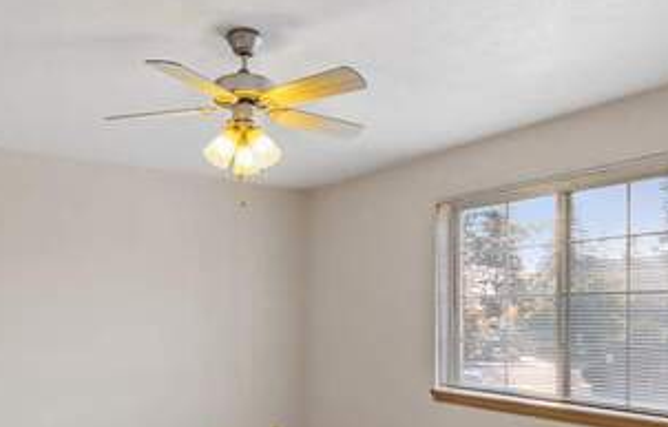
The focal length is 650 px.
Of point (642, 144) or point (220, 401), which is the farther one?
point (220, 401)

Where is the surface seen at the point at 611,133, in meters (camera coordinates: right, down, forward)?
(1.33, -0.36, 3.36)

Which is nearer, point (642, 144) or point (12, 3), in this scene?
point (12, 3)

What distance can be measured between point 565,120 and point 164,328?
9.45ft

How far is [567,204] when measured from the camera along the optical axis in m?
3.61

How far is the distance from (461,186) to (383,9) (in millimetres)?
1956

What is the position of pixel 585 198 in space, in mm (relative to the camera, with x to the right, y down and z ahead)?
(1284, -56, 3532)

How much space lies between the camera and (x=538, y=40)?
2626mm

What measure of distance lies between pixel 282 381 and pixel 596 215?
2.73 m

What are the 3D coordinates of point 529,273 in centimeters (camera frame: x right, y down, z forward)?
(109, 36, 376)

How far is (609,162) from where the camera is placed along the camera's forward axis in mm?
3354

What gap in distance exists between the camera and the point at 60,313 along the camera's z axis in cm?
409

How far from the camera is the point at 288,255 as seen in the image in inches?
207

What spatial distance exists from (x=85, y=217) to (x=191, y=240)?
789 millimetres

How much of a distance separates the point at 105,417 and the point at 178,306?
925 millimetres

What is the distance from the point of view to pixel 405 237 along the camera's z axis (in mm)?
4464

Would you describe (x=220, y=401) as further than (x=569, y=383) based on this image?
Yes

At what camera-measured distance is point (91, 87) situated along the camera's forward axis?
3003 mm

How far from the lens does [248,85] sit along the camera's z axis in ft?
7.78

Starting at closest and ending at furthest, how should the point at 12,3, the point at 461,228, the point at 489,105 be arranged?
the point at 12,3 → the point at 489,105 → the point at 461,228

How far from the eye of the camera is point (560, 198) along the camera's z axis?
363 centimetres

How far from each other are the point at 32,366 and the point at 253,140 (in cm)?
251

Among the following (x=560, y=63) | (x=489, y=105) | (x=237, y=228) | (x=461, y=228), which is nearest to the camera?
(x=560, y=63)
